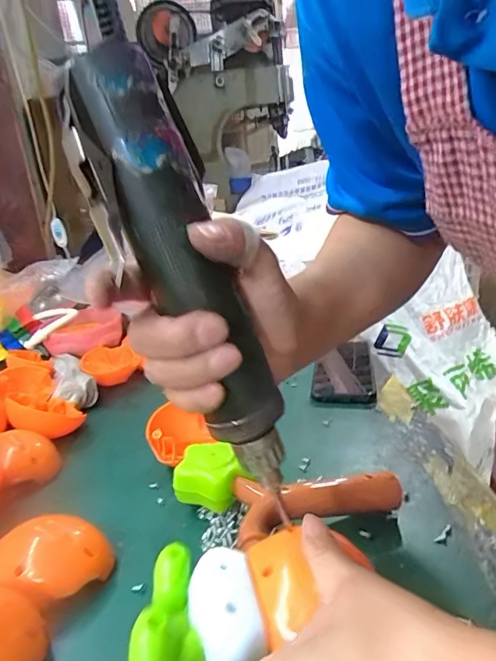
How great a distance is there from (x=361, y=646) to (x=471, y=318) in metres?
1.132

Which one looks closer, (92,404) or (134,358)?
(92,404)

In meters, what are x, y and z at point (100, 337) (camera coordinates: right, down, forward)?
(-0.224, 0.011, 0.674)

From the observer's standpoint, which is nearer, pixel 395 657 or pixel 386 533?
pixel 395 657

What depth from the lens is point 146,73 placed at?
195 mm

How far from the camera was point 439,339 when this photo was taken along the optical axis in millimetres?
1106

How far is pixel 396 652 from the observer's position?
0.145m

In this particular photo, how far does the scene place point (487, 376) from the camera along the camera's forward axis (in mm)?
1147

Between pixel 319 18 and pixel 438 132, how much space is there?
0.330ft

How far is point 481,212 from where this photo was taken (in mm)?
206

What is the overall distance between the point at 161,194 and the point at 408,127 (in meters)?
0.121

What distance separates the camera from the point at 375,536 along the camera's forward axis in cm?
33.6

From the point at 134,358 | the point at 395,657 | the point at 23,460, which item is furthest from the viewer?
the point at 134,358

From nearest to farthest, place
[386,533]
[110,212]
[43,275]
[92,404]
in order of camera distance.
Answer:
[110,212]
[386,533]
[92,404]
[43,275]

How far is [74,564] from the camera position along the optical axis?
0.979 ft

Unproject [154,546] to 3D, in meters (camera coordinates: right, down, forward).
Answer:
(-0.072, 0.167, 0.343)

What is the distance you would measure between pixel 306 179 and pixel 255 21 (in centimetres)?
65.1

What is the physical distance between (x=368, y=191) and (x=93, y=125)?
0.194 metres

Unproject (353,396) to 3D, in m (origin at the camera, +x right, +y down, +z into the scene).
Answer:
(0.126, 0.080, 0.533)

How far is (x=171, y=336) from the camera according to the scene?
0.195 metres

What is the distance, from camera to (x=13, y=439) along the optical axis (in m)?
0.441

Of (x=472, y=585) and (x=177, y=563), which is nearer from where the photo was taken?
(x=177, y=563)

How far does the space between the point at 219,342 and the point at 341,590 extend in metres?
0.115
